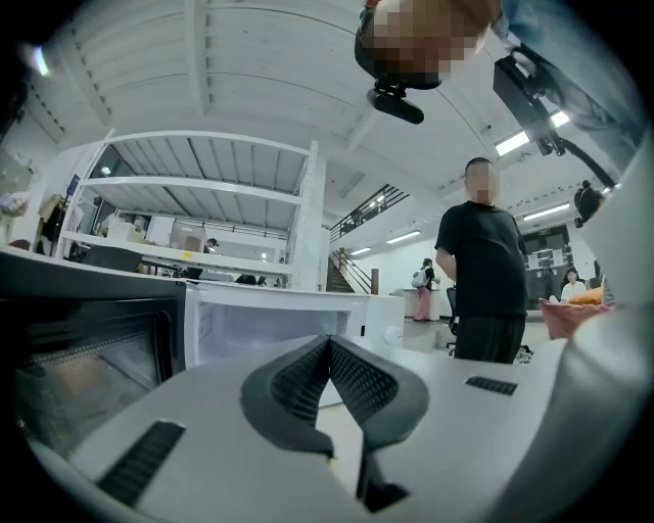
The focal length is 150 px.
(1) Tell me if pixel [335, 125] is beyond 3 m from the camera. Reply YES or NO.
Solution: NO
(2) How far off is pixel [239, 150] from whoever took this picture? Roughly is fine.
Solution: 0.9 m
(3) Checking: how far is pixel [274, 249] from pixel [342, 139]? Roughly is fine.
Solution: 4.8 m
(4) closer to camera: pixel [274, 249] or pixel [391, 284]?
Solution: pixel [391, 284]
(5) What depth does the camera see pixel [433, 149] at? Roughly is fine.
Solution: 1.6 m
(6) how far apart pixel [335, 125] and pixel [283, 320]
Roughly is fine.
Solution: 2.2 m
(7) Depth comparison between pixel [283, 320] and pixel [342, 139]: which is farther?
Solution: pixel [342, 139]
